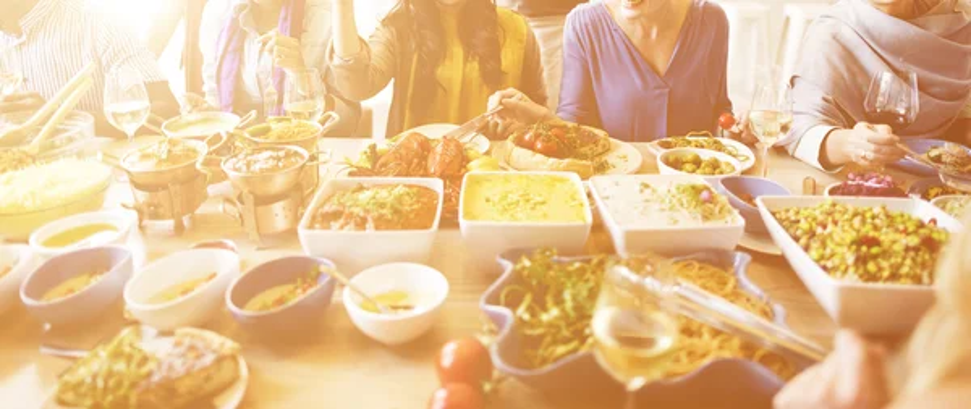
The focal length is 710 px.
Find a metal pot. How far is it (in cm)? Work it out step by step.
Pixel: (269, 178)
Edge pixels: (230, 180), (318, 164)
Size in pixels = √((318 - 230)² + (180 - 164)²) = 89 px
Actual size ≈ 13.3 cm
Depth = focal length · actual size / size in pixels = 710 · 13.3 / 89 = 106.1 cm
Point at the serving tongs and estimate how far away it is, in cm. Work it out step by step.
Pixel: (735, 320)
Edge pixels: (644, 280), (824, 358)
Size in pixels = √((824 - 644)² + (358 - 280)²) = 196 px
Actual size ≈ 21.7 cm
Depth = focal length · actual size / size in pixels = 710 · 21.7 / 196 = 78.6 cm
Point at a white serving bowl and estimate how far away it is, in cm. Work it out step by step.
Pixel: (856, 295)
Edge pixels: (756, 202), (923, 314)
Size in pixels = √((923 - 756)² + (314 - 202)²) = 201 px
Actual size ≈ 23.8 cm
Depth = focal length · actual size / size in pixels = 710 · 23.8 / 201 = 84.1 cm
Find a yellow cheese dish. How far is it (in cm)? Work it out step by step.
Pixel: (523, 199)
Edge pixels: (465, 196), (585, 204)
Size in pixels = √((585 - 465)² + (204 - 196)²) = 120 px
Actual size ≈ 18.4 cm
Depth = focal length · actual size / size in pixels = 710 · 18.4 / 120 = 108.9 cm
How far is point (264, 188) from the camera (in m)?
1.070
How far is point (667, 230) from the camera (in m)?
0.966
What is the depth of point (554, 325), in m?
0.824
